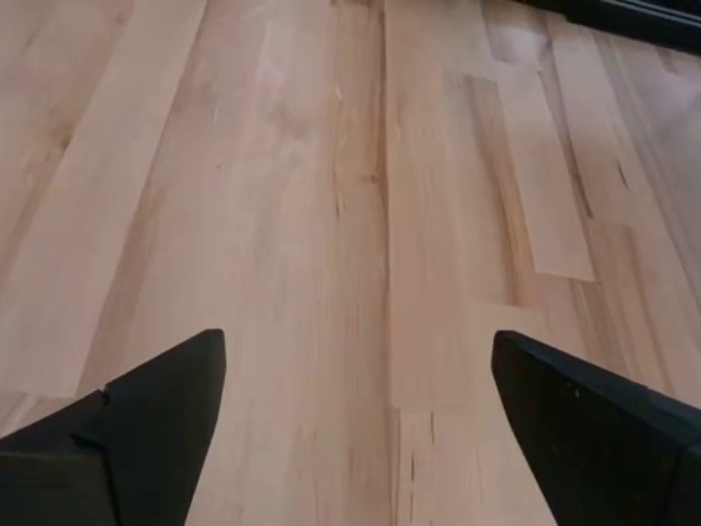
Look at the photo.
Operator: Could you estimate how far the surface at (83, 373) is from the camera? No need to be exact.
Robot: It's roughly 8 in from the lens.
Operator: Is the surface at (143, 154) or is the surface at (25, 335) the farther one from the camera?
Robot: The surface at (143, 154) is more distant.
Operator: Is the camera closer to the surface at (589, 282) than to the surface at (598, 183)? (yes/no)
Robot: Yes
